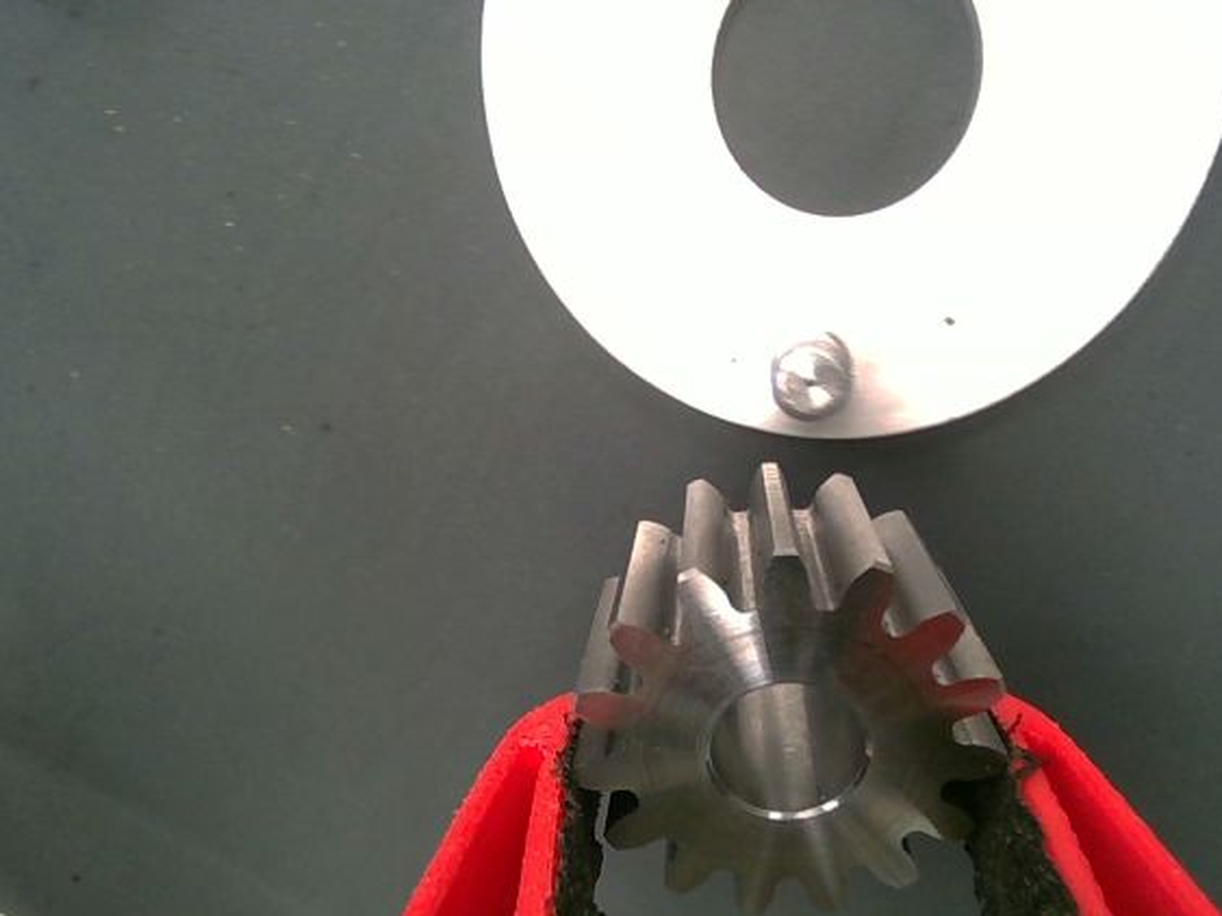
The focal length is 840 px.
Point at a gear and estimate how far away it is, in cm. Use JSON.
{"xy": [788, 678], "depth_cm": 7.6}
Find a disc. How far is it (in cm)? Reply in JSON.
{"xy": [958, 291], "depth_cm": 16.7}
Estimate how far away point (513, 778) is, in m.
0.078
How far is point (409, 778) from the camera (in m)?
0.218
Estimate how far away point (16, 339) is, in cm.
19.7
